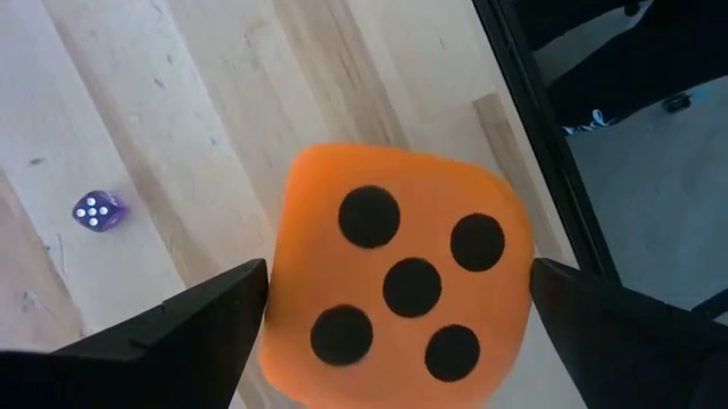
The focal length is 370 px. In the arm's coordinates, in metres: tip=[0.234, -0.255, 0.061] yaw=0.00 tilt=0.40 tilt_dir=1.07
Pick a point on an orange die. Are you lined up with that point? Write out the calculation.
Orange die: pixel (400, 305)
Spot straight below the gripper: (401, 271)
Offset right in the picture ≈ -0.002 m
Offset up in the picture ≈ -0.007 m
Picture right, in the arm's axes = (cos(yaw), sin(yaw)) = (cos(0.00), sin(0.00)) = (1.000, 0.000)
Picture up, in the arm's axes = (-sin(yaw), cos(yaw)) = (0.000, 1.000)
Move = offset right * picture right + offset up * picture up = -0.002 * (1.000, 0.000) + (-0.007) * (0.000, 1.000) = (-0.002, -0.007) m
New position = tip + move = (0.234, -0.255) + (-0.002, -0.007) = (0.232, -0.262) m
Length of the move = sqrt((-0.002)^2 + (-0.007)^2) = 0.007 m
Lined up (within 0.02 m)? 0.007 < 0.02, so yes
